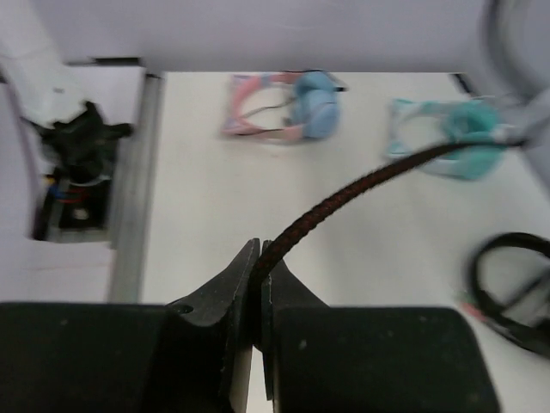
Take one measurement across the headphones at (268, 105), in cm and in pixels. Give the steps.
Actual size ~ 20.6 cm
Edge pixels: (230, 105), (339, 105)
Apparent size = 339 - 230 = 109 px
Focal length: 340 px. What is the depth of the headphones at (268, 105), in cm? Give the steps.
Distance from the camera = focal length * actual size / apparent size = 340 * 20.6 / 109 = 64.3 cm
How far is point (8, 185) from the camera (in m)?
0.52
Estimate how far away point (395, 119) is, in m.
0.68
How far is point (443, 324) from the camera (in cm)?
3.4
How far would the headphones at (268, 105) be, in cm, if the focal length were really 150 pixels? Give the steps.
Distance from the camera = focal length * actual size / apparent size = 150 * 20.6 / 109 = 28.3 cm
